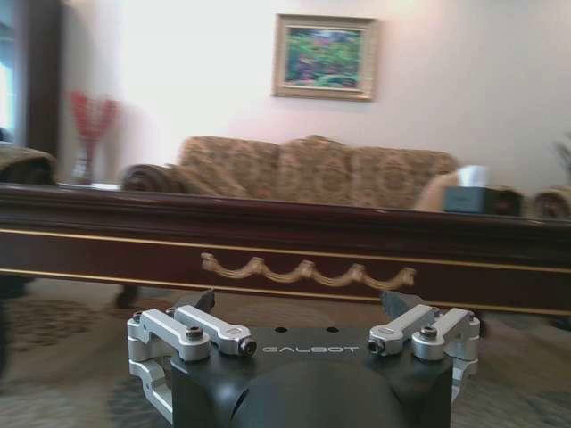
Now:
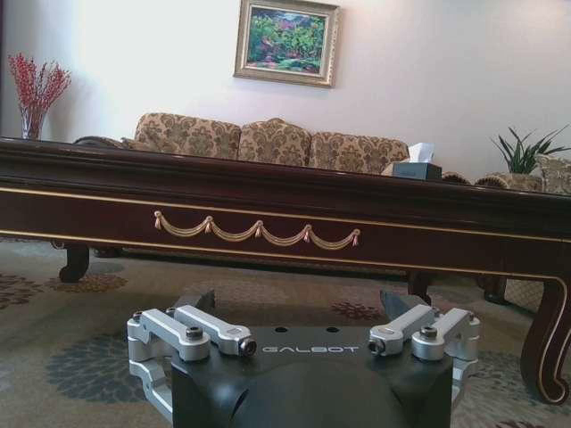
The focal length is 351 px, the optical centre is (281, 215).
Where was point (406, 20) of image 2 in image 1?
[447, 27]
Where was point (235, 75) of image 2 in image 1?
[273, 94]
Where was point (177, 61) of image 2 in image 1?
[217, 85]
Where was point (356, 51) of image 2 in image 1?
[395, 62]
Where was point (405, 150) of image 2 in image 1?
[451, 162]
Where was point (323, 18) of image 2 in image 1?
[359, 32]
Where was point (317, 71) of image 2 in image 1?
[356, 86]
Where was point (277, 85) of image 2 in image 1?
[316, 102]
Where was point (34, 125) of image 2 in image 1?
[90, 153]
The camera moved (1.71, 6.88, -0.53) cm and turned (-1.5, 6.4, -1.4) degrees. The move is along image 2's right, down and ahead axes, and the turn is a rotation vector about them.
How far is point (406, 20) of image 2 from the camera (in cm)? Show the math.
In image 1: (447, 27)
Lens distortion: small
With the camera's turn undone = (447, 27) rotated by (1.5, -6.4, 1.4) degrees = (408, 27)
Shift in y = 27 - 20 = 7 px, too small to triangulate
Estimated depth ≈ 285.3 cm
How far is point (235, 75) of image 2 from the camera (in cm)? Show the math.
In image 1: (273, 94)
Lens distortion: small
With the camera's turn undone = (273, 94) rotated by (1.5, -6.4, 1.4) degrees = (236, 82)
Shift in y = 82 - 75 = 7 px, too small to triangulate
Estimated depth ≈ 280.9 cm
